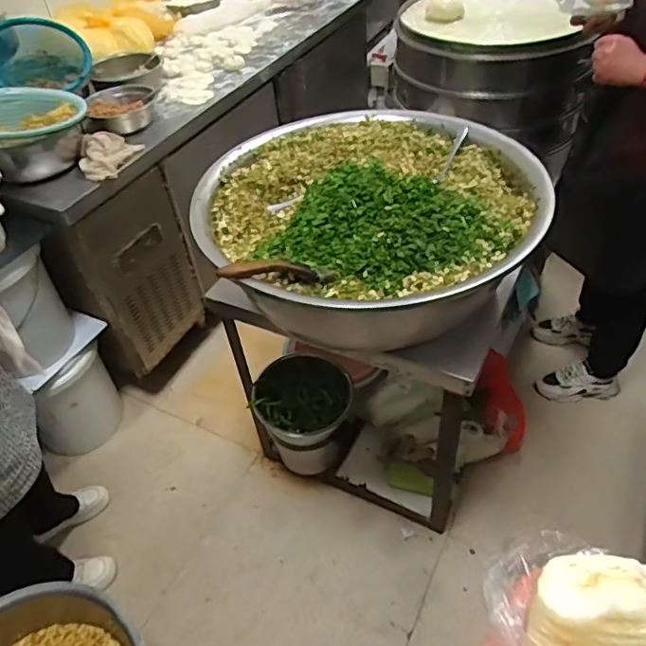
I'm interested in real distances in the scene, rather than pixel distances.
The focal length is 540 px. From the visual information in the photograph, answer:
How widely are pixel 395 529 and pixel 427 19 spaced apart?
1.407 m

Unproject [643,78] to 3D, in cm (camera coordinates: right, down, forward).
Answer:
(60.8, -46.4, 102.7)

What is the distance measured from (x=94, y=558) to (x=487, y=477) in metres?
1.100

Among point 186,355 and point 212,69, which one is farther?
point 186,355

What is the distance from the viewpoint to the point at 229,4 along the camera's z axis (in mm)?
2273

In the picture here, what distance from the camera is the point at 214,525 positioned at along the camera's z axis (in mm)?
1505

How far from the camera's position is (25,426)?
1075mm

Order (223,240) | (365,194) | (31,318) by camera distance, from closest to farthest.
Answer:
(365,194) → (223,240) → (31,318)

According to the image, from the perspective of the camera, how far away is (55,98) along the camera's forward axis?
140.3 centimetres

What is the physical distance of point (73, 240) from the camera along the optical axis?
134.1 cm

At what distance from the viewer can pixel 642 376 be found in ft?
5.398

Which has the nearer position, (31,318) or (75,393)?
(31,318)

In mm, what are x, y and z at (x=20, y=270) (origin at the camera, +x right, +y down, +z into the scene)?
(-730, -127, 1307)

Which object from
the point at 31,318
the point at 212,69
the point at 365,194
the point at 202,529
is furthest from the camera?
the point at 212,69

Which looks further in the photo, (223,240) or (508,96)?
(508,96)

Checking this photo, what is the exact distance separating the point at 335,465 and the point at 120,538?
2.079 ft

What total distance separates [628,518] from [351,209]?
1.283 metres

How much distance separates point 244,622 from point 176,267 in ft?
3.458

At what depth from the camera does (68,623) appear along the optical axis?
1.093 m

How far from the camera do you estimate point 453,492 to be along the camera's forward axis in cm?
145.1

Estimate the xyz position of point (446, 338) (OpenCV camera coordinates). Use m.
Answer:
(0.232, 0.029, 1.018)

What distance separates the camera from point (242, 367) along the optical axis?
136.9 centimetres

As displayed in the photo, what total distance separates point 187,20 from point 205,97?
72.4 cm
